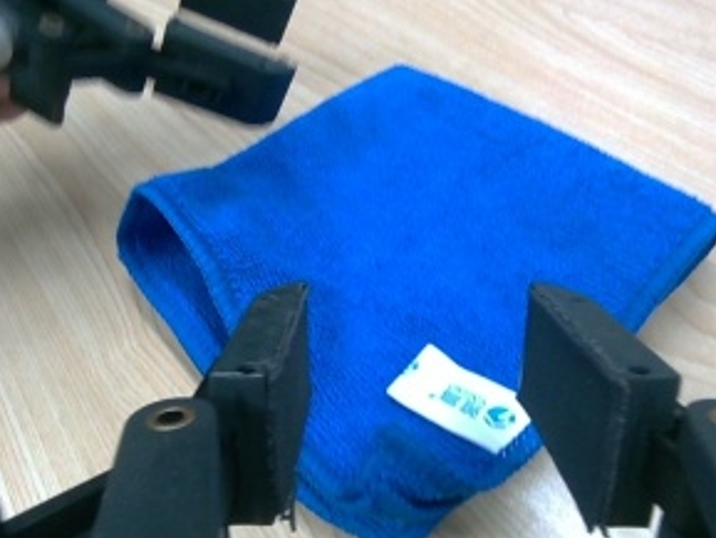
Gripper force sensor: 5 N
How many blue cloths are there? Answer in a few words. One blue cloth
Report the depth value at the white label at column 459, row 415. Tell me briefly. The white label at column 459, row 415 sits 13.9 cm from the camera.
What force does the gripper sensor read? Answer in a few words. 5 N
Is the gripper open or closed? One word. Open
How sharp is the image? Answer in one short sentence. The image is a bit soft and blurry.
